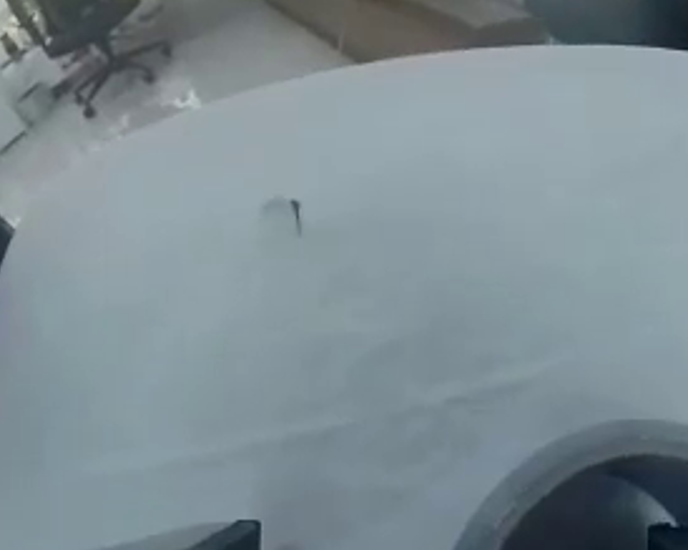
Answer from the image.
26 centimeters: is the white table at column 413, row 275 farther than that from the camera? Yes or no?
no

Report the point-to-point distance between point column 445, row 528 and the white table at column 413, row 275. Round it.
about 10 centimeters

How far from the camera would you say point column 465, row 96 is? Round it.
about 21 centimeters

